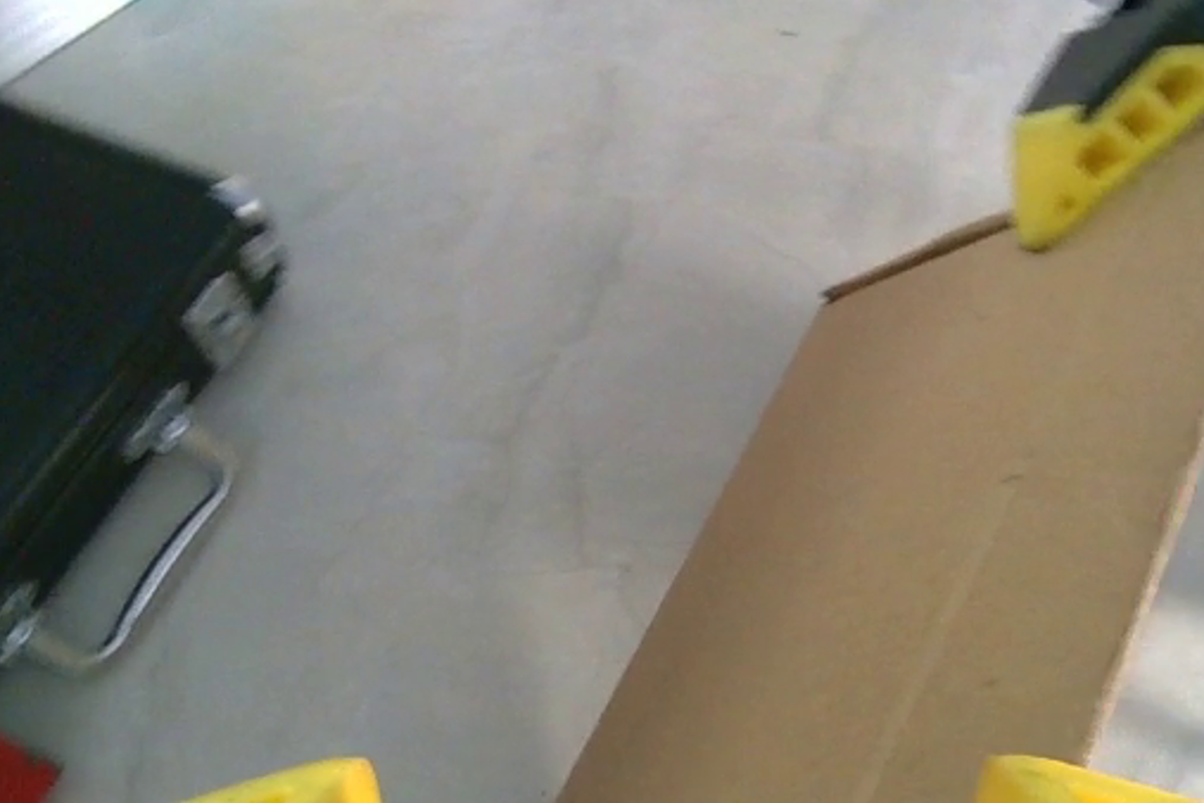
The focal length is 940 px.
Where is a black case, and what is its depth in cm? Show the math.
Position in the image: (100, 276)
Edges: (103, 141), (103, 659)
Size in pixels = 659 - 141 = 518 px
Actual size ≈ 21.7 cm
Distance from the camera = focal length · actual size / size in pixels = 940 · 21.7 / 518 = 39.4 cm
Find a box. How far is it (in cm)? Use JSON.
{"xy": [908, 592], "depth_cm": 21.9}
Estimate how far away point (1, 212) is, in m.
0.375
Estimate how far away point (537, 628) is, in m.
0.382
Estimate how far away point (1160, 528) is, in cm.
16.6
